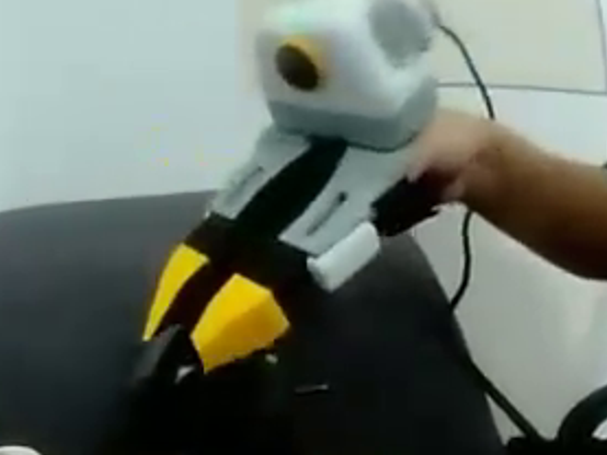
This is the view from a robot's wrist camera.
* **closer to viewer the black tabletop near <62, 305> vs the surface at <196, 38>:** the black tabletop near <62, 305>
